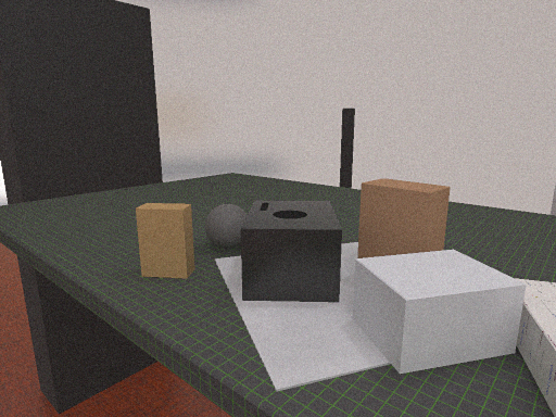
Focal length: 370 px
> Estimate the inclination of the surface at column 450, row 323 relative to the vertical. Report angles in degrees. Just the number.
0
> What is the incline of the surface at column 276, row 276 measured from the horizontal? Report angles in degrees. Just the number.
90
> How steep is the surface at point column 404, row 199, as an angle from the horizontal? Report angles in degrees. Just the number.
90
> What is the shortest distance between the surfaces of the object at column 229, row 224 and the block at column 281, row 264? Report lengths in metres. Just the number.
0.025
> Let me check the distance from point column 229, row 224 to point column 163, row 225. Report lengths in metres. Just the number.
0.107
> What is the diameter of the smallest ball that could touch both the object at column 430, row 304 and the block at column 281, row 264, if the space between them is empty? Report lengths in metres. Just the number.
0.035
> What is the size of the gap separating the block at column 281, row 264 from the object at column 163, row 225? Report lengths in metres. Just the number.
0.073
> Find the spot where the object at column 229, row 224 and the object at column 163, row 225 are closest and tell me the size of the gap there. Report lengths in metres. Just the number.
0.058
